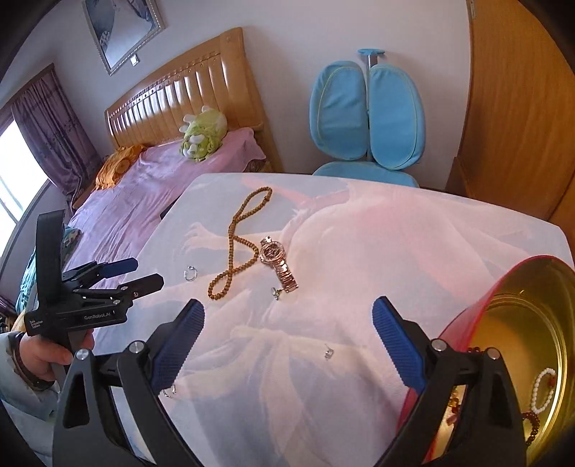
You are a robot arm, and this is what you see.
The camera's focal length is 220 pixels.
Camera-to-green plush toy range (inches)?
34.4 in
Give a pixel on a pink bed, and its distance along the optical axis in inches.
144,187, 40.9 in
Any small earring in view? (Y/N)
Y
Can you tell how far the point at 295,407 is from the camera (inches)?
6.3 in
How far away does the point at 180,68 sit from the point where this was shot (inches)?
35.5 in
